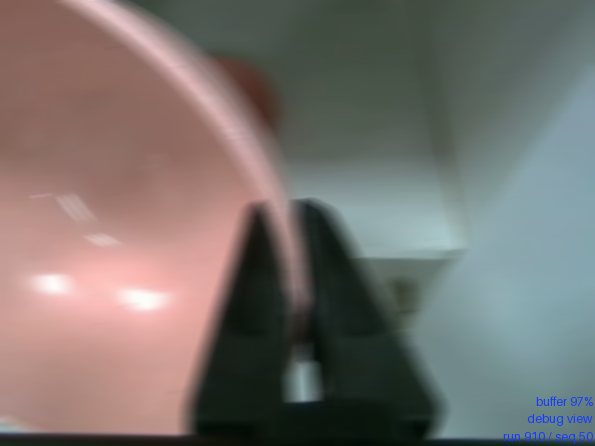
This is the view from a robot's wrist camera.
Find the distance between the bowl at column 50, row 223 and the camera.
151 millimeters
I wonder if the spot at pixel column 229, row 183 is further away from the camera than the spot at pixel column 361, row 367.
yes
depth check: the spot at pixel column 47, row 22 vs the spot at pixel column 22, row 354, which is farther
the spot at pixel column 22, row 354
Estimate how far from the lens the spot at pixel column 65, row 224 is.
152 millimeters
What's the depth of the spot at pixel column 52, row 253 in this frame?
154 millimeters
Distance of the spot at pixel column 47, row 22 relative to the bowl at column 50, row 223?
79 millimeters
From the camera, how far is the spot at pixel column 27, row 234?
150 millimeters
